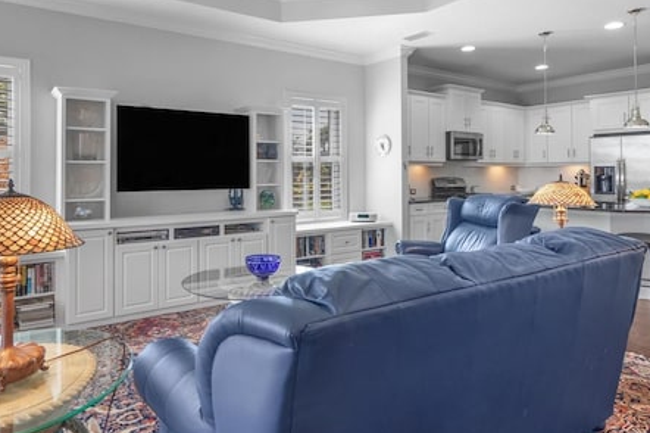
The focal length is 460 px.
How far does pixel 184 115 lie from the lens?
4535 millimetres

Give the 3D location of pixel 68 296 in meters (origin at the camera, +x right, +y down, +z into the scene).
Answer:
(-2.09, 0.65, 3.72)

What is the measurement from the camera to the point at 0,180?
147 inches

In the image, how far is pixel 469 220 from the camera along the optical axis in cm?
438

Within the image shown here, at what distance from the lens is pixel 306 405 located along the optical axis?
3.62 feet

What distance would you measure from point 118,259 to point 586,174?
275 inches

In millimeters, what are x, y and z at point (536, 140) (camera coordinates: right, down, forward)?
(3531, -1290, 7972)

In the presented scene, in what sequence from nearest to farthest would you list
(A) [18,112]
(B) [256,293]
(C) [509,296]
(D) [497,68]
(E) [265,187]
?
(C) [509,296], (B) [256,293], (A) [18,112], (E) [265,187], (D) [497,68]

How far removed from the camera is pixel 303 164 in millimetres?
5738

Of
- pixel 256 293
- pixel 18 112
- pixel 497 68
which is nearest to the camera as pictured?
pixel 256 293

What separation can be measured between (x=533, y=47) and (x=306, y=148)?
3142mm

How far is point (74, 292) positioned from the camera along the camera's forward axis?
12.3 ft

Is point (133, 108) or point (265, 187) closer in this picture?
point (133, 108)

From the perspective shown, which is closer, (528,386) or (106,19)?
(528,386)

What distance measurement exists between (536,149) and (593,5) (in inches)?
148

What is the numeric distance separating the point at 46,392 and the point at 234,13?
389 cm

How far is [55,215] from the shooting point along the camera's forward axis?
140cm

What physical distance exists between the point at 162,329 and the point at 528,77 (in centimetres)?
691

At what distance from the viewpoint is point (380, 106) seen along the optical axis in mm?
6002

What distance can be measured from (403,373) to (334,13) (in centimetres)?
411

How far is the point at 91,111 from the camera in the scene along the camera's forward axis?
4088mm

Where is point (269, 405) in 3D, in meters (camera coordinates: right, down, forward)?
(-0.13, 0.43, 1.08)
